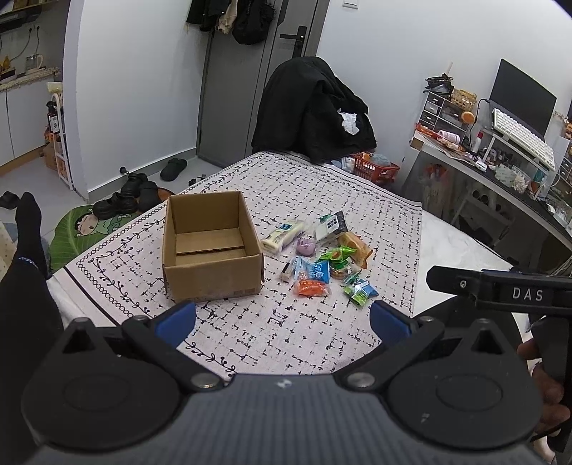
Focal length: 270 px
[request] Is the patterned cloth at (321, 200) nearer the camera than the open box at (211, 246), or is it the reverse?
[a] the patterned cloth
[b] the open box
[reply] b
[request] Point (308, 161) — depth?
[a] 92.2 cm
[b] 282.8 cm
[c] 161.5 cm
[d] 52.6 cm
[reply] a
[request] which is deeper point (286, 23) or point (271, 300)
[a] point (271, 300)
[b] point (286, 23)
[reply] b
[request] What depth does the camera see point (127, 125) at?
[a] 121.8 cm
[b] 208.4 cm
[reply] a
